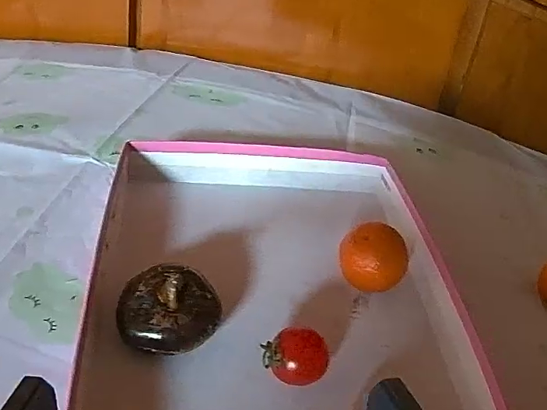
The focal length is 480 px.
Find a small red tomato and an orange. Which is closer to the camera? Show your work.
Small red tomato: at (298, 356), depth ~ 20.3 cm
Orange: at (371, 251), depth ~ 24.3 cm
Depths: 20.3 < 24.3
Answer: small red tomato
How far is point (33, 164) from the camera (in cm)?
33.7
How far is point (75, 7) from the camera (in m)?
0.524
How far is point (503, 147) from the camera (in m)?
0.437
